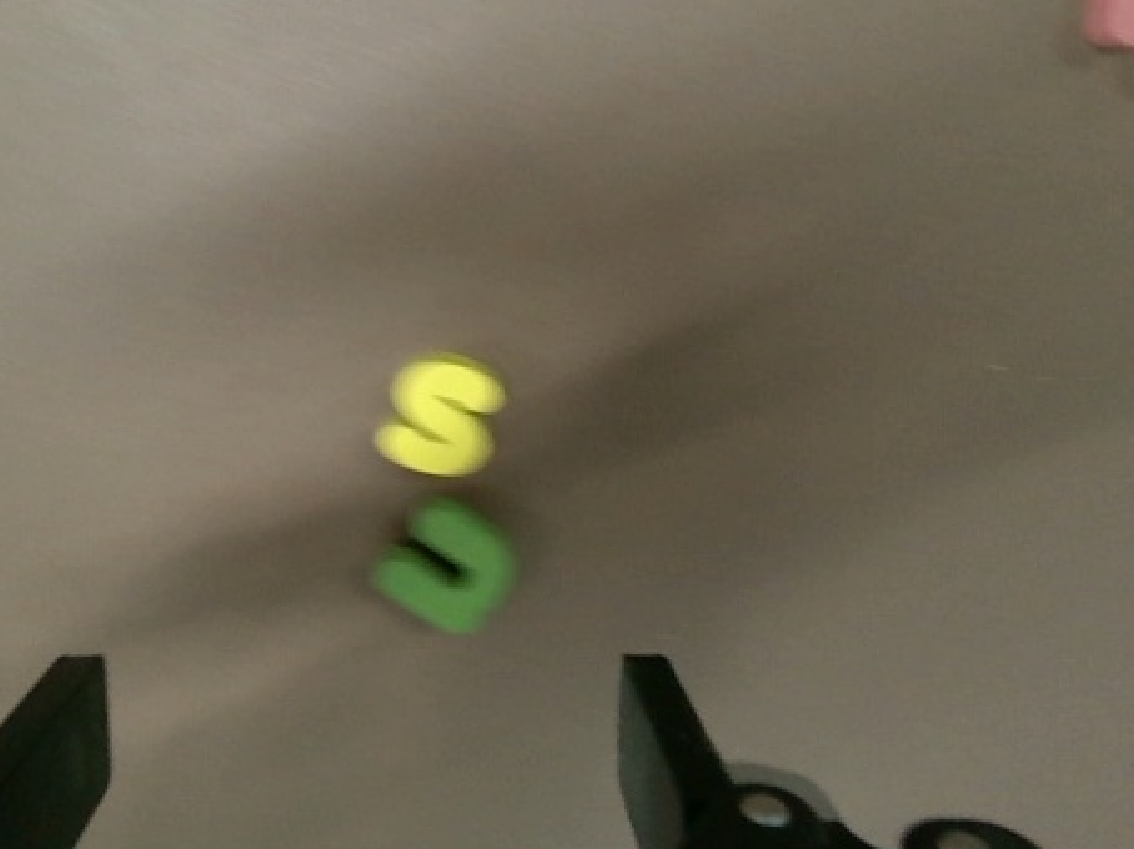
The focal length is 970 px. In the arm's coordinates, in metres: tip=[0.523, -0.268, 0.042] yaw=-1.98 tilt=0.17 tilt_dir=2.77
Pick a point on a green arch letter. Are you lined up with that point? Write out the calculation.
Green arch letter: at (448, 565)
Where the gripper would land: (375, 545)
Error right in the picture ~ 0.015 m
Error up in the picture ~ -0.004 m
Picture right, in the arm's axes = (cos(yaw), sin(yaw)) = (cos(-1.98), sin(-1.98)) = (-0.398, -0.917)
Picture up, in the arm's axes = (-sin(yaw), cos(yaw)) = (0.917, -0.398)
Move = error right * picture right + error up * picture up = 0.015 * (-0.398, -0.917) + (-0.004) * (0.917, -0.398) = (-0.010, -0.012) m
New position = tip + move = (0.523, -0.268) + (-0.010, -0.012) = (0.513, -0.280) m
Distance to move = sqrt((-0.010)**2 + (-0.012)**2) = 0.016 m
Lined up (within 0.02 m)? 0.016 < 0.02, so yes
